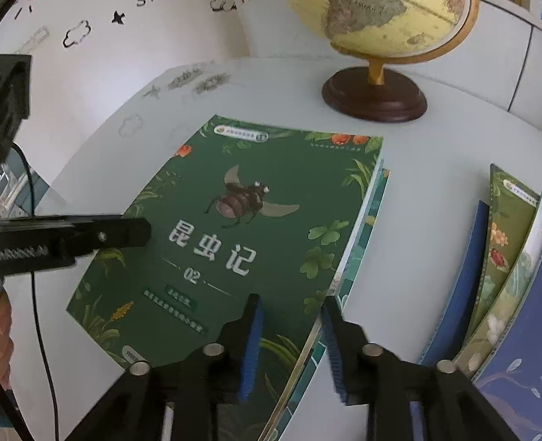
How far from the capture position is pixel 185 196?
178 millimetres

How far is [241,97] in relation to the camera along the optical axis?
1.074 ft

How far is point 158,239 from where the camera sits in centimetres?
16.0

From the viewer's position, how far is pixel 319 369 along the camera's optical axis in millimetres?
127

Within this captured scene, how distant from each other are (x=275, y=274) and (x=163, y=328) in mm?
76

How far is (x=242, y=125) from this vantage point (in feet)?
0.70

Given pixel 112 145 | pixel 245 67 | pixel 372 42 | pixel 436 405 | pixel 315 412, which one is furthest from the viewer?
pixel 245 67

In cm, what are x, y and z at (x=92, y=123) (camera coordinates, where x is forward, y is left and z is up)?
(101.5, 97.9, 54.2)

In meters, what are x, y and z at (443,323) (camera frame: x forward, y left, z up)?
(0.119, -0.110, -0.064)

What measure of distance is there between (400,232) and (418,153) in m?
0.10

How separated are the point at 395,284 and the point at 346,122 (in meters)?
0.18

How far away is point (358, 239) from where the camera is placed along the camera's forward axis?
0.501 ft

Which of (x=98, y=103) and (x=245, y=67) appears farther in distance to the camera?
(x=98, y=103)

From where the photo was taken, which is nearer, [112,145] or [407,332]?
[407,332]

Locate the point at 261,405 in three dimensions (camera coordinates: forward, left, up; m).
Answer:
(0.095, 0.006, -0.089)

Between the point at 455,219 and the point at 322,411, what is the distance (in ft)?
0.57

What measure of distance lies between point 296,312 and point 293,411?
0.195 ft

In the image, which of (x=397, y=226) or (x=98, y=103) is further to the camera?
(x=98, y=103)

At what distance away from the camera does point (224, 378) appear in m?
0.07

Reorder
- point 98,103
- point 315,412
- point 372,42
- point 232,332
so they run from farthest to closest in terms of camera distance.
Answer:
point 98,103, point 372,42, point 315,412, point 232,332

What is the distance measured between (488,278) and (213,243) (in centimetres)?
18.4

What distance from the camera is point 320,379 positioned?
0.12m

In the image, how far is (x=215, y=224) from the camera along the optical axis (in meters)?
0.16
